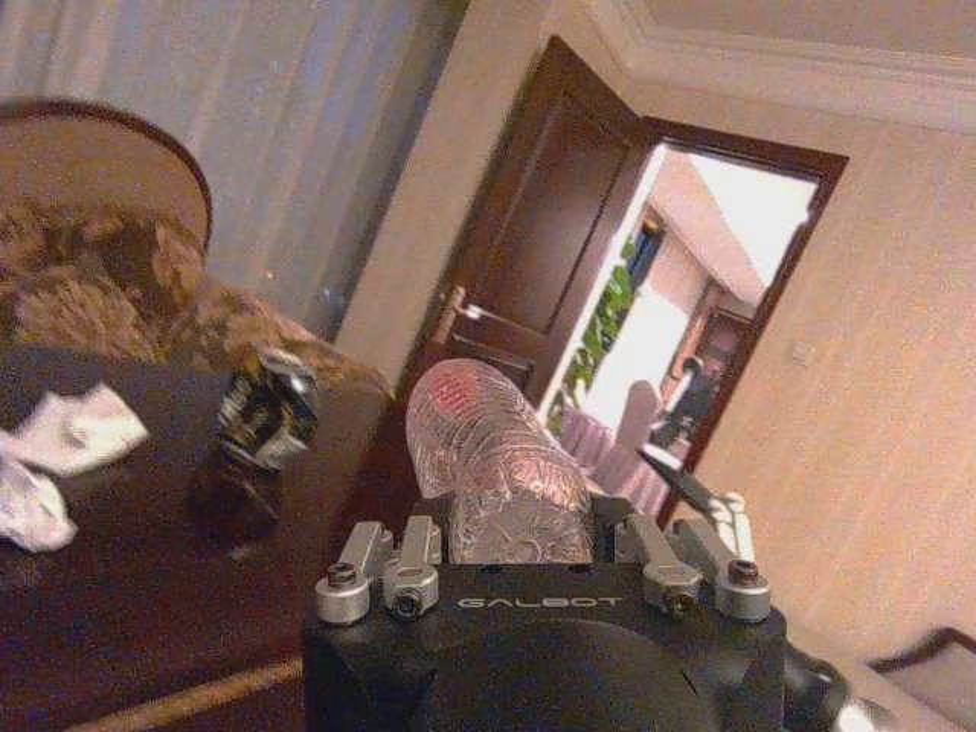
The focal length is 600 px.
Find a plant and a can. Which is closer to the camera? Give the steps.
Plant: pixel (615, 304), depth ≈ 342.5 cm
Can: pixel (266, 420), depth ≈ 56.0 cm
Comparison: 56.0 < 342.5
Closer: can
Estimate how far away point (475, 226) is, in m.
2.420
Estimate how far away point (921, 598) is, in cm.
207.2
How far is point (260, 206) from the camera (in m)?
2.755
